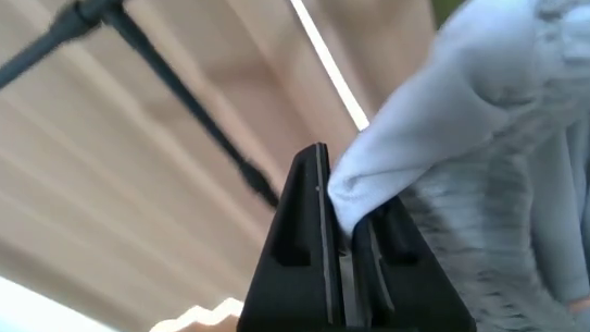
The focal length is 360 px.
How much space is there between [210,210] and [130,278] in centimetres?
52.4

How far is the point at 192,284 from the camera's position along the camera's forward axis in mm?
1364

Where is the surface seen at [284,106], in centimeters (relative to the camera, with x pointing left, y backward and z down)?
(2.7, -81.0, -13.4)

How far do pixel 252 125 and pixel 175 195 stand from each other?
375 mm

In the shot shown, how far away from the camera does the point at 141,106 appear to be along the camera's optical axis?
756 millimetres

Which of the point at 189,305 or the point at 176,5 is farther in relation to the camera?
the point at 189,305

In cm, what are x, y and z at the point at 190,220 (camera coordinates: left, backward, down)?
(31.4, -107.3, 16.3)

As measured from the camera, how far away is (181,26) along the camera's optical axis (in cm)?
64.5

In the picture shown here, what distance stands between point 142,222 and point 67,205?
8.12 inches

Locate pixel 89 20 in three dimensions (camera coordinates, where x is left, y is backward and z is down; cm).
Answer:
(21.9, -38.8, -15.5)

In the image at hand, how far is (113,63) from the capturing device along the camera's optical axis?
0.696 m

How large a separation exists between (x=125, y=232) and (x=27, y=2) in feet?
2.241

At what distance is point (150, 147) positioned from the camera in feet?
2.944

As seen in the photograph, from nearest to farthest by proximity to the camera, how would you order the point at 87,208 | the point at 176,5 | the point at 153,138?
the point at 176,5 < the point at 153,138 < the point at 87,208

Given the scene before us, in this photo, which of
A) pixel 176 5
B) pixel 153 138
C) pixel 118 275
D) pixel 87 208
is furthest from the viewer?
pixel 118 275

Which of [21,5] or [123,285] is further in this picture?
[123,285]

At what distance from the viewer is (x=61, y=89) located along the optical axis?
77.5 cm

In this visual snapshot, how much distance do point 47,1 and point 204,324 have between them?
1.330m

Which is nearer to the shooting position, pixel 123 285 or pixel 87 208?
pixel 87 208

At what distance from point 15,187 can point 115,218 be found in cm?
25.6

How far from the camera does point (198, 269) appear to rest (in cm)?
127.4

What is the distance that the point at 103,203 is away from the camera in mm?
1016

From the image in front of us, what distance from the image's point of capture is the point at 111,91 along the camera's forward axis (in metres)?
0.767
